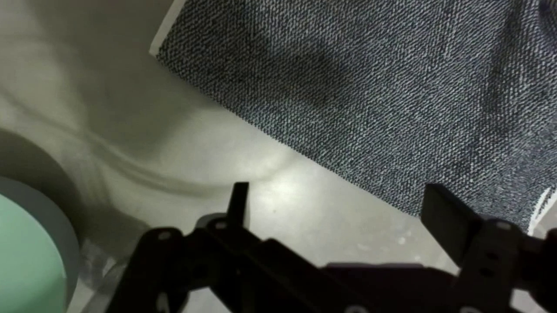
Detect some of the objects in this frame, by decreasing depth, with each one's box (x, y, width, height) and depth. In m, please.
1. green cup: [0, 177, 79, 136]; 0.271 m
2. dark gray cloth: [157, 0, 400, 228]; 0.270 m

